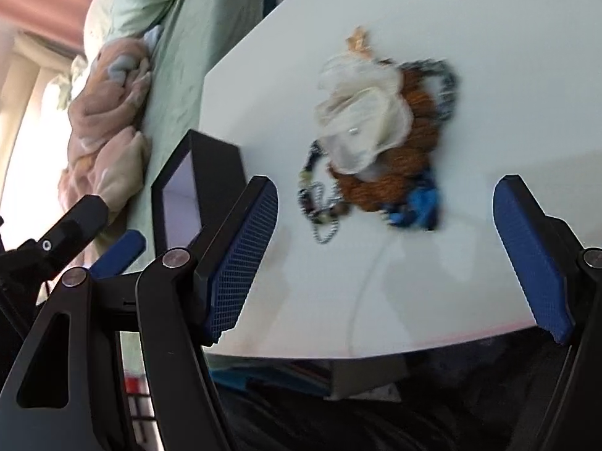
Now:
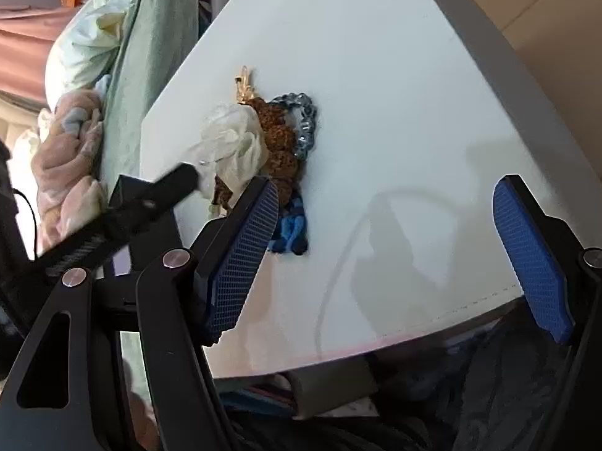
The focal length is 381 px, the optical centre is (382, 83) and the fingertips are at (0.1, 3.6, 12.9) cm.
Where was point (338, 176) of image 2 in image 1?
[483, 150]
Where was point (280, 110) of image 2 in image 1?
[416, 76]
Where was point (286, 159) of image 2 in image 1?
[427, 127]
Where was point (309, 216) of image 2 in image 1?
[444, 190]
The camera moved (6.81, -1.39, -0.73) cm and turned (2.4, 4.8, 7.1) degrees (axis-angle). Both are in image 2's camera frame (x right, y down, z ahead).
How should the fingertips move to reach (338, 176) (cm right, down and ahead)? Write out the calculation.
In image 1: (483, 150)
Lens distortion: small
Corrected for the turn = (483, 150) rotated by (-2.4, -4.8, -7.1) degrees = (459, 154)
Shift in x = 459 − 338 = 121 px
Pixels from centre = 459 − 382 = 77 px
Depth = (focal length × move right − pixels from centre × move ahead) ÷ shift = (381 × 6.81 − 77 × (-0.73)) ÷ 121 = (2594.61 − (-56.21)) ÷ 121 = 2650.82 ÷ 121 = 21.9 cm
Right of the camera ≈ -2.6 cm
Down from the camera ≈ 5.5 cm
Offset = (right, down, depth) − fingertips = (-2.6, 5.5, 21.9) − (0.1, 3.6, 12.9) = (-2.7, 1.9, 9.0) cm
Between the fingers? no
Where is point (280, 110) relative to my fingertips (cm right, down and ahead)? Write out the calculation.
In image 1: (416, 76)
Lens distortion: small
Corrected for the turn = (416, 76) rotated by (-2.4, -4.8, -7.1) degrees = (384, 90)
Shift in x = 384 − 280 = 104 px
Pixels from centre = 384 − 382 = 2 px
Depth = (focal length × move right − pixels from centre × move ahead) ÷ shift = (381 × 6.81 − 2 × (-0.73)) ÷ 104 = (2594.61 − (-1.46)) ÷ 104 = 2596.07 ÷ 104 = 25.0 cm
Right of the camera = (x − centre x) × depth ÷ focal length = (280 − 382) × 25.0 ÷ 381 = -6.7 cm
Down from the camera = (y − centre y) × depth ÷ focal length = (110 − 83) × 25.0 ÷ 381 = 1.8 cm
Offset = (right, down, depth) − fingertips = (-6.7, 1.8, 25.0) − (0.1, 3.6, 12.9) = (-6.8, -1.8, 12.1) cm
Between the fingers? no
